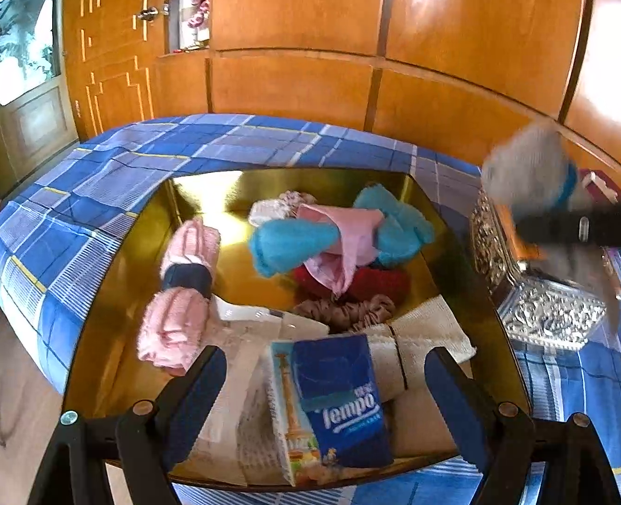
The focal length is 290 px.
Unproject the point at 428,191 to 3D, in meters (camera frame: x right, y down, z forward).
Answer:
(0.164, -0.087, 0.371)

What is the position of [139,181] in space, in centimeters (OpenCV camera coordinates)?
(-26.5, -11.2, 37.7)

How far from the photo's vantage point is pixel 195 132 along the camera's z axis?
0.516m

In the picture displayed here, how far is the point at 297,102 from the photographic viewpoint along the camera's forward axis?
0.553 meters

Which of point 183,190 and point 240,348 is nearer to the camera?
point 240,348

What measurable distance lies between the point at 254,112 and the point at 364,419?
647 millimetres

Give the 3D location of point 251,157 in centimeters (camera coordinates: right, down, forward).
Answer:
(-9.2, -14.6, 42.0)

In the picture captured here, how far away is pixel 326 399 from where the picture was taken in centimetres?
11.7

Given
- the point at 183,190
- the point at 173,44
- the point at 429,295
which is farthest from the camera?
the point at 173,44

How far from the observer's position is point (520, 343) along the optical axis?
0.603 ft

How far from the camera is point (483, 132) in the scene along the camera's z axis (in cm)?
45.1

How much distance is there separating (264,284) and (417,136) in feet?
1.484

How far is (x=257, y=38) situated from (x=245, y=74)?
0.091 m

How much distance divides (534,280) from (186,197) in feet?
1.094

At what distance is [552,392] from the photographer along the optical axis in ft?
0.504

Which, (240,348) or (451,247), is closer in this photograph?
(240,348)

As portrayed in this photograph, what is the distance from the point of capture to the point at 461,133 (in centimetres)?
47.3

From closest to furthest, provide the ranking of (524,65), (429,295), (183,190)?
(429,295) < (183,190) < (524,65)

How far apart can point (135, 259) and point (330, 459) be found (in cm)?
22.1

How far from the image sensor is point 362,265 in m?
0.214

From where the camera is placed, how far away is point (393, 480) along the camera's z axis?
128mm

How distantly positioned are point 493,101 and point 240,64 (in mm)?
528

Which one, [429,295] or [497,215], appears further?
[429,295]
